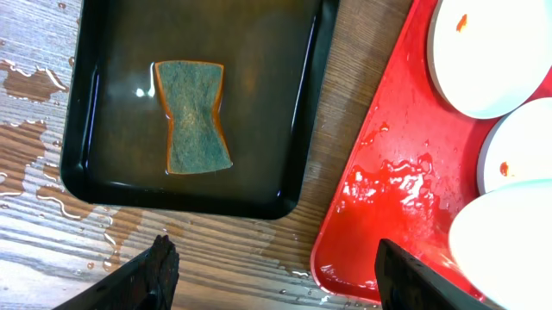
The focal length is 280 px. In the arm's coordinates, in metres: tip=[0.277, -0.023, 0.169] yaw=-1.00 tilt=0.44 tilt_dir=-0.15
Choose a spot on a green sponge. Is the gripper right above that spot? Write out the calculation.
Green sponge: pixel (191, 116)
Spot straight below the gripper: (222, 172)
Gap right in the picture ≈ -0.025 m
Gap up in the picture ≈ 0.047 m
Picture right, in the arm's axes = (cos(yaw), sin(yaw)) = (cos(-1.00), sin(-1.00)) = (0.540, -0.841)
Picture up, in the arm's axes = (-sin(yaw), cos(yaw)) = (0.841, 0.540)
Move = gap right * picture right + gap up * picture up = -0.025 * (0.540, -0.841) + 0.047 * (0.841, 0.540) = (0.026, 0.046) m
Target = tip + move = (0.277, -0.023) + (0.026, 0.046) = (0.303, 0.023) m
Length of the move = sqrt(0.026^2 + 0.046^2) = 0.053 m
Lined up (within 0.02 m)? 0.053 >= 0.02, so no
